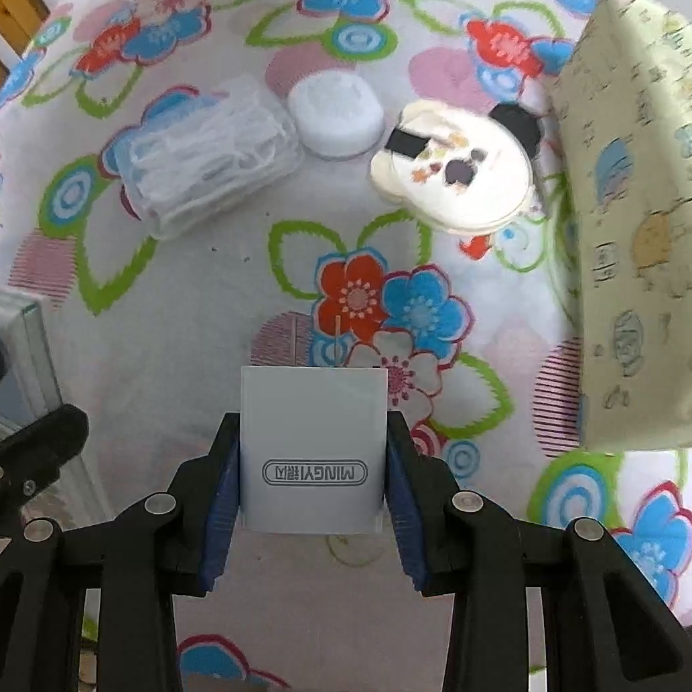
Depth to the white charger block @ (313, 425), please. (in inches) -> 4.0in
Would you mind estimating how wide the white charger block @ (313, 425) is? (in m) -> 0.037m
